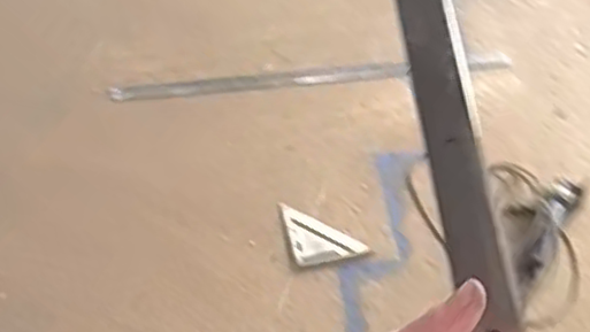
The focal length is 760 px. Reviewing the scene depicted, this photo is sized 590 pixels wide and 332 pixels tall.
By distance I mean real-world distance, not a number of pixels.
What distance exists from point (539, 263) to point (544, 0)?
79.1 cm

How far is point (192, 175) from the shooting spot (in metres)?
1.79

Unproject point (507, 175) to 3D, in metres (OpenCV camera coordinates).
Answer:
(0.488, 0.021, 1.747)

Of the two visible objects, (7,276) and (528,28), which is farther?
(528,28)

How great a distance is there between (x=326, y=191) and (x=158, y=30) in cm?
69.8

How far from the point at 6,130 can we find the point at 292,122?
75.6cm

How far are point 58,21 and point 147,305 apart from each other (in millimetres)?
888

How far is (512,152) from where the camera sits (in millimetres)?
1790

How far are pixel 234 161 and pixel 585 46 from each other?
3.142 feet

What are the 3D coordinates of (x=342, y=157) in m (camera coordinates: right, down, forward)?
(0.109, -0.019, 1.770)

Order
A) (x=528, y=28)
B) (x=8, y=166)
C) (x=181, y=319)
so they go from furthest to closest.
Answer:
(x=528, y=28)
(x=8, y=166)
(x=181, y=319)

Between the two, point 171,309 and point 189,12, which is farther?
point 189,12

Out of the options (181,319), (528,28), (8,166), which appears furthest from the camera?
(528,28)

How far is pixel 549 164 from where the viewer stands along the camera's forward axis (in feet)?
5.85

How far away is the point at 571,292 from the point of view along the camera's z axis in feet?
5.26

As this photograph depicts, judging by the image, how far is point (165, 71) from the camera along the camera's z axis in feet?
6.66

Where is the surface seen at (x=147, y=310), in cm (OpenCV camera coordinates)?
(-31.0, 30.5, 160.7)

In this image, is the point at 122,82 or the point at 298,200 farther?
the point at 122,82

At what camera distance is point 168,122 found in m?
1.85

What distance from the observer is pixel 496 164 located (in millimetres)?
1767

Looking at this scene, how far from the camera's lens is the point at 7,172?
1.79 m

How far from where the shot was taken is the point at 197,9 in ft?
6.97

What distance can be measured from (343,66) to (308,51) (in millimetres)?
120
